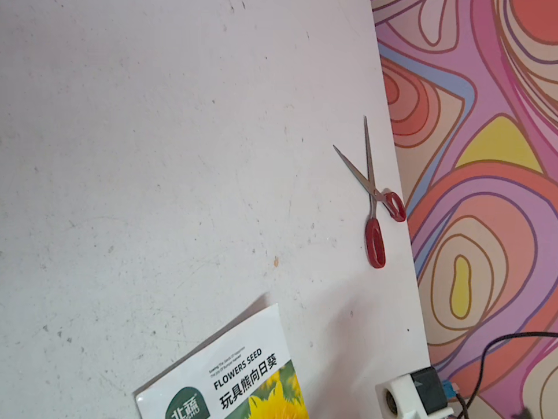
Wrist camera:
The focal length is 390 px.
Range to pixel <331, 120>? In centimetres, please.
Roughly 41.3 cm from the viewpoint.
what is distance of pixel <10, 102> to the camera
In centimetres, please.
About 18.0 cm from the camera.
How far does pixel <13, 386> lie from the point of view of this shot? In centimetres, please.
Maybe 16.3 cm.
How far is pixel <303, 390> from where the picture was taken? In centimetres, please.
It's roughly 30.6 cm from the lens.
